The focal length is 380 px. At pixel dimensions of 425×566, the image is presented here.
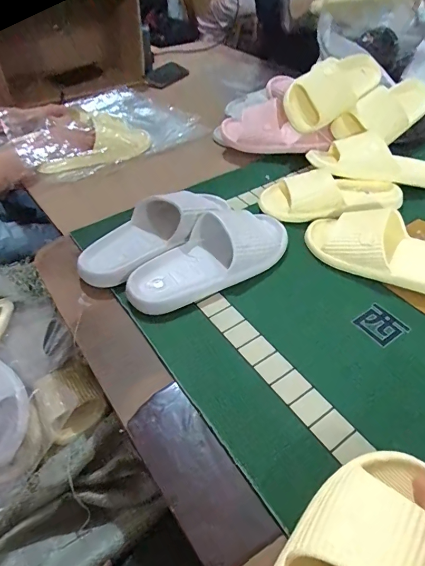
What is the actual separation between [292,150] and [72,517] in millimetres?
737

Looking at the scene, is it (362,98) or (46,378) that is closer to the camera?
(46,378)

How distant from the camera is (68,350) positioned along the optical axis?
0.604 m

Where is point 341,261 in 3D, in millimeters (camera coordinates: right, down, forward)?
(190, -32, 558)

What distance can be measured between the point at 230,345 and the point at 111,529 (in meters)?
0.289

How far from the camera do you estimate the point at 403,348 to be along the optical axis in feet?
1.573

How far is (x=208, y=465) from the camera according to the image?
37.1 centimetres

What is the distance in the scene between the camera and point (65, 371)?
613mm

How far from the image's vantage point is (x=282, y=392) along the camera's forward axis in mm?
434

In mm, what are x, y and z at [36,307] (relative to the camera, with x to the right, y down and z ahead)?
(-324, 45, 697)

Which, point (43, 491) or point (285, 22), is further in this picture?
point (285, 22)

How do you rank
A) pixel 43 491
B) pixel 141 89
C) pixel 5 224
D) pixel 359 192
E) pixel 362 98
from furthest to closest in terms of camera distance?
pixel 141 89, pixel 5 224, pixel 362 98, pixel 359 192, pixel 43 491

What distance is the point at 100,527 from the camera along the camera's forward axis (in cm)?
50.5

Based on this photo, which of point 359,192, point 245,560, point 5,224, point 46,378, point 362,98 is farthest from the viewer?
point 5,224

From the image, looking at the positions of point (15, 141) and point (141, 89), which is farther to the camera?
point (141, 89)

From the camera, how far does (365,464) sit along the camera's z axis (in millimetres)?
350

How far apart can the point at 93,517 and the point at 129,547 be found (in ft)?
0.208

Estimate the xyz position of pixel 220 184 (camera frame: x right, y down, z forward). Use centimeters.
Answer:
(1.5, -20.0, 76.6)

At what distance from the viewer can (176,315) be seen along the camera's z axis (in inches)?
20.24

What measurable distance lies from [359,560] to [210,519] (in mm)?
129

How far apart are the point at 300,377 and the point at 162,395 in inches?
6.38

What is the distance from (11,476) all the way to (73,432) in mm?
93

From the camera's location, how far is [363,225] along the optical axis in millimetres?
567
